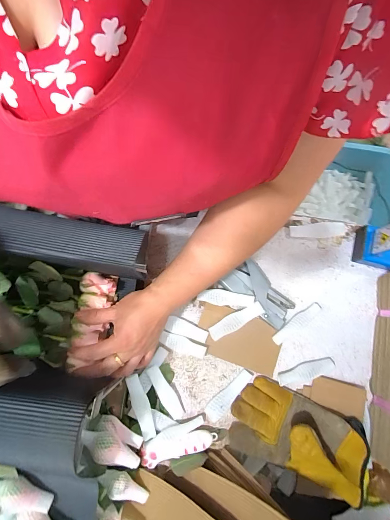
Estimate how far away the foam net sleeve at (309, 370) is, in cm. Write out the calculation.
Edges: (279, 384), (333, 360)
Real span ≈ 9.3 cm
Apparent span = sqrt((333 - 279)^2 + (384 - 360)^2) = 59 px
Focal length ≈ 280 px
Distance from the camera = focal length * real span / apparent span = 280 * 9.3 / 59 = 44.1 cm
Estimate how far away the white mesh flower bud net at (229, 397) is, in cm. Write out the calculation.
Edges: (251, 373), (206, 419)
Real span ≈ 10.0 cm
Apparent span = sqrt((251 - 206)^2 + (419 - 373)^2) = 64 px
Distance from the camera = focal length * real span / apparent span = 280 * 10.0 / 64 = 43.8 cm
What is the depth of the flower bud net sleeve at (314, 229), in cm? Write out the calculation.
Edges: (289, 230), (347, 230)
Real span ≈ 10.1 cm
Apparent span = 347 - 289 = 58 px
Distance from the camera = focal length * real span / apparent span = 280 * 10.1 / 58 = 48.8 cm
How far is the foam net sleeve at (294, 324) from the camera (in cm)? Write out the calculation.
Edges: (273, 340), (319, 305)
Real span ≈ 9.5 cm
Apparent span = sqrt((319 - 273)^2 + (340 - 305)^2) = 58 px
Distance from the camera = focal length * real span / apparent span = 280 * 9.5 / 58 = 45.9 cm
